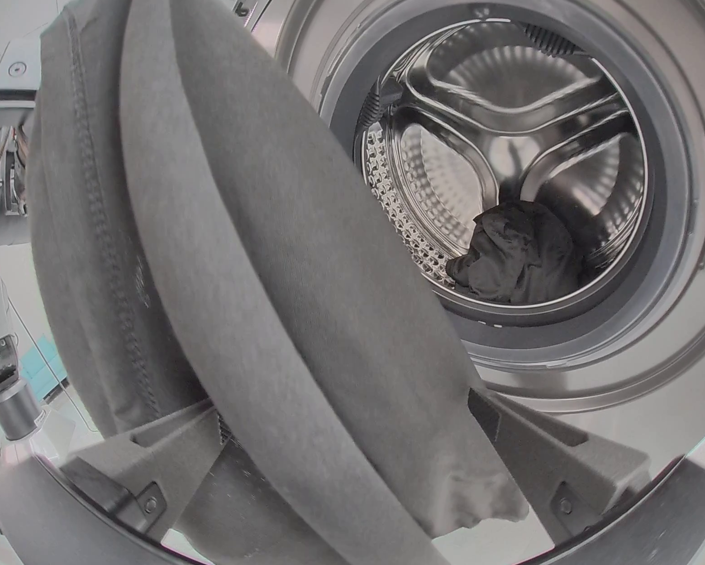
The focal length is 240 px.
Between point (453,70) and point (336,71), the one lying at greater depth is point (453,70).
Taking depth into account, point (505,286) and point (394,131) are 38.4 cm apart.
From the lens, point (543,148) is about 27.0 cm away.
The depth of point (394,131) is 44.2 cm.
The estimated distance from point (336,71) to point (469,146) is 30.6 cm.
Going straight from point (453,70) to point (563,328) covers 43.7 cm.
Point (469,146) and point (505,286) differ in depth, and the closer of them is point (505,286).
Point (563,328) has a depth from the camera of 17.6 cm.
